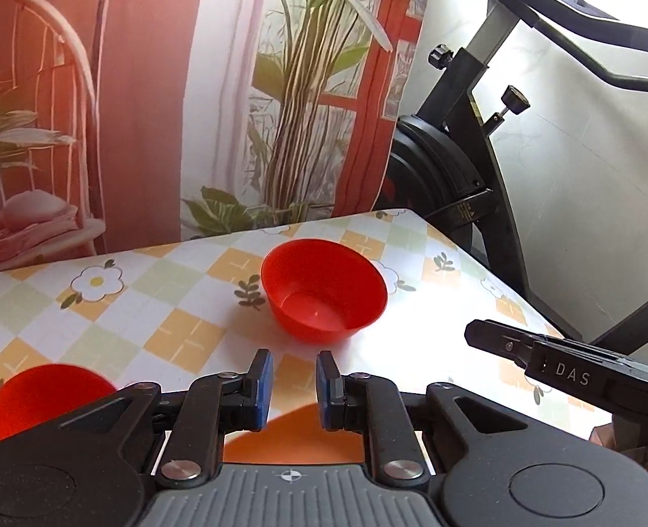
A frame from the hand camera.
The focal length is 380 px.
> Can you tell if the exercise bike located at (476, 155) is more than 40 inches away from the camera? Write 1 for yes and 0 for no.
0
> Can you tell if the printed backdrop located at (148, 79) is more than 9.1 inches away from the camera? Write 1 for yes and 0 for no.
1
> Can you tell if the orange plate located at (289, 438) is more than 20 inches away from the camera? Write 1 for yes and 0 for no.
0
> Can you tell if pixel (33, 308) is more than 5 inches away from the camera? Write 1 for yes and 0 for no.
1
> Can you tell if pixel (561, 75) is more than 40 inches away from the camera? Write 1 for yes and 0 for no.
0
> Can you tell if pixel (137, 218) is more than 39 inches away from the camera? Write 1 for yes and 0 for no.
0
